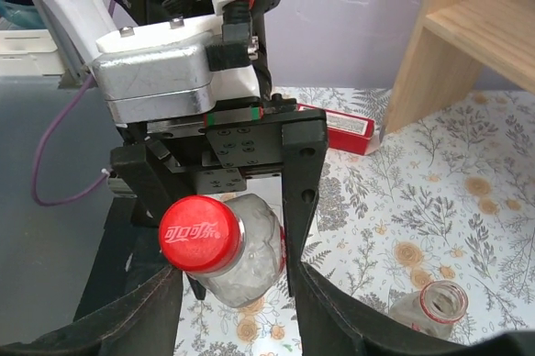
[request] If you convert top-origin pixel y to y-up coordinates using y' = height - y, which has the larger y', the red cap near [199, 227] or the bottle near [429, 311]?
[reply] the red cap
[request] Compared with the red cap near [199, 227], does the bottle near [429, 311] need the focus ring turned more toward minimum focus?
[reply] no
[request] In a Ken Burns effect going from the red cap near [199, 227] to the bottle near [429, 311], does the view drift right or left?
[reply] right
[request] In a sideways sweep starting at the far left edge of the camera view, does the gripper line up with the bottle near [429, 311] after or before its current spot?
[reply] after
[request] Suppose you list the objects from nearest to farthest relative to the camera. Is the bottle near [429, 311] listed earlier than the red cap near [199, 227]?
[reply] no
